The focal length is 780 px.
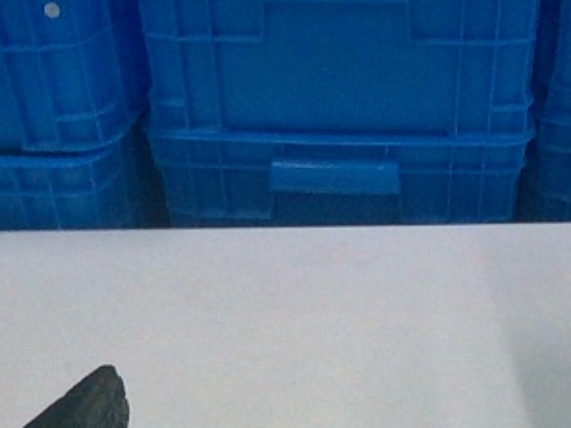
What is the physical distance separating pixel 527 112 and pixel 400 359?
0.818 ft

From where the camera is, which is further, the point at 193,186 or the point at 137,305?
the point at 193,186

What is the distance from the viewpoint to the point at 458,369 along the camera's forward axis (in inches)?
17.89

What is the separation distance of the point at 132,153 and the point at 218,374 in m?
0.24

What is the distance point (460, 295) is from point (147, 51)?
318 millimetres

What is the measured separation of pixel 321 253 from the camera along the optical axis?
566mm

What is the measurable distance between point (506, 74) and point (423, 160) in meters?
0.09

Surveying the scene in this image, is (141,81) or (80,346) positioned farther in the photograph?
(141,81)

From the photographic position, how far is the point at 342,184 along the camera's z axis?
618 millimetres

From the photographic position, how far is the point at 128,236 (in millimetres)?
605

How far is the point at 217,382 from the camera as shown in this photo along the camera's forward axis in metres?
0.46

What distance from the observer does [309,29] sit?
571mm

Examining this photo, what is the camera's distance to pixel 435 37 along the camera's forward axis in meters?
0.56

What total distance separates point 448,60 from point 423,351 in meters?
0.23

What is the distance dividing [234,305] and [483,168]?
0.758ft

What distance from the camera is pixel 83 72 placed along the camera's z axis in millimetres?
569

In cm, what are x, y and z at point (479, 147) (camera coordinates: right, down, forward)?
(15.3, -5.3, 60.1)

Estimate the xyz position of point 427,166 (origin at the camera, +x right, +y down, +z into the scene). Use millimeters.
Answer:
(114, -38, 615)

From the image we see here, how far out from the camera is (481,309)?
50.1 cm

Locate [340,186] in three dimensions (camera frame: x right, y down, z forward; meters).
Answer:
(0.044, -0.022, 0.619)

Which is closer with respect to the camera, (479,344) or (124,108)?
(479,344)
